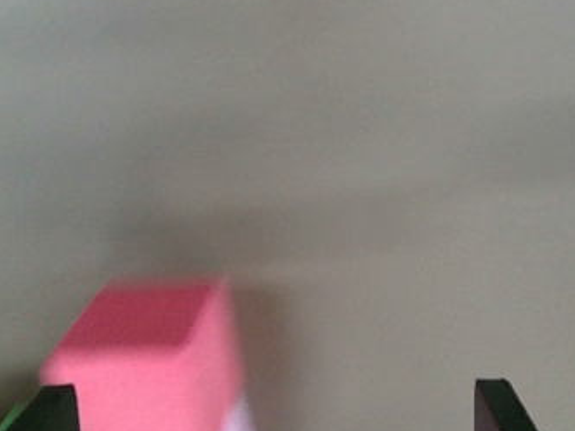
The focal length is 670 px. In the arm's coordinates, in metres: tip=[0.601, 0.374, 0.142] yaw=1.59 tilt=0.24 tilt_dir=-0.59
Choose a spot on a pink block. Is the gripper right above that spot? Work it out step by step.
Pink block: at (150, 358)
Spot straight below the gripper: (338, 186)
Gap right in the image ≈ -0.066 m
Gap up in the image ≈ -0.050 m
Image right, in the arm's axes = (cos(yaw), sin(yaw)) = (cos(1.59), sin(1.59)) = (-0.019, 1.000)
Image up, in the arm's axes = (-sin(yaw), cos(yaw)) = (-1.000, -0.019)
Move = gap right × image right + gap up × image up = -0.066 × (-0.019, 1.000) + (-0.050) × (-1.000, -0.019) = (0.051, -0.065) m
Target = tip + move = (0.601, 0.374) + (0.051, -0.065) = (0.652, 0.309) m
Length of the move = √(0.051² + (-0.065)²) = 0.083 m
Lined up (within 0.02 m)? 0.083 ≥ 0.02, so no
